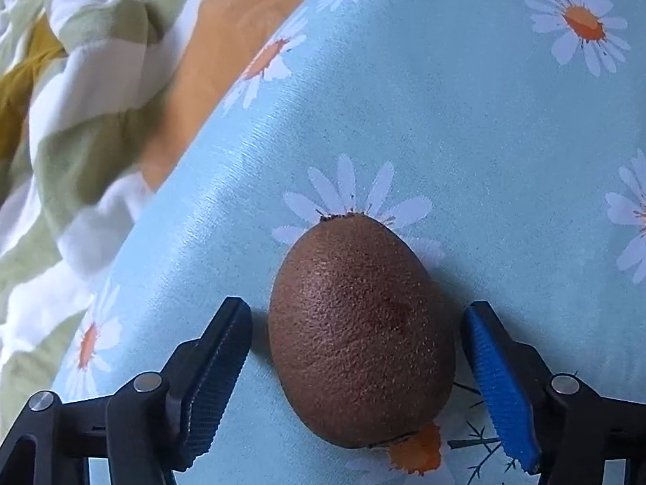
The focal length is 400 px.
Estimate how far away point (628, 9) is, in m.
0.16
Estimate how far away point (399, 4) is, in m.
0.15
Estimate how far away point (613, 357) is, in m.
0.12
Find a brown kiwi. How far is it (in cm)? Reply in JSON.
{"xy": [359, 325], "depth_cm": 9.1}
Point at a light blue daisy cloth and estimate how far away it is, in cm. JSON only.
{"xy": [604, 131], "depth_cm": 14.0}
